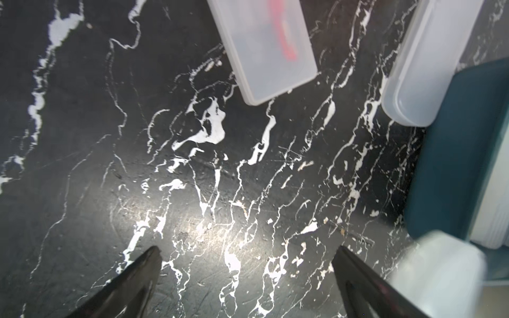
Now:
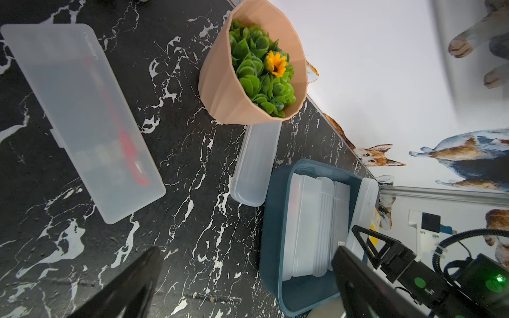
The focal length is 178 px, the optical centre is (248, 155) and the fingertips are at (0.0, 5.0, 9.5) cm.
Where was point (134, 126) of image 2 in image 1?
out of view
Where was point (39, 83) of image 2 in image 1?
out of view
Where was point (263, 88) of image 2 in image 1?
out of view
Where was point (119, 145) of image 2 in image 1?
[266, 1]
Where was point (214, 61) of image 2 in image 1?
out of view
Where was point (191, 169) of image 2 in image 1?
[337, 57]
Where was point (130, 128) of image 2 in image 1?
out of view
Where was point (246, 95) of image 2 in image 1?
out of view
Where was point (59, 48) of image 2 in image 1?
out of view
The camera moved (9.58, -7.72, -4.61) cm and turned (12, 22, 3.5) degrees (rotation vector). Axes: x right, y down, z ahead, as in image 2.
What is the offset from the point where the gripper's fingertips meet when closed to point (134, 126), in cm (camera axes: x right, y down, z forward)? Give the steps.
Match in image 1: out of view, so can't triangulate
Depth by eye ≈ 21.3 cm
Right of the camera ≈ -13.7 cm
Down from the camera ≈ -3.2 cm
Offset = (right, down, depth) - fingertips = (-13.7, -3.2, 21.3) - (0.0, 5.0, 9.5) = (-13.7, -8.2, 11.8) cm
Would closing now pinch that exact spot? no
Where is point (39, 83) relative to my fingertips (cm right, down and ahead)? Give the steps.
Match in image 1: out of view, so can't triangulate
Depth by eye ≈ 16.8 cm
Right of the camera ≈ -19.8 cm
Down from the camera ≈ -6.3 cm
Offset = (right, down, depth) - fingertips = (-19.8, -6.3, 16.8) - (0.0, 5.0, 9.5) = (-19.8, -11.3, 7.3) cm
Would closing now pinch that exact spot? no
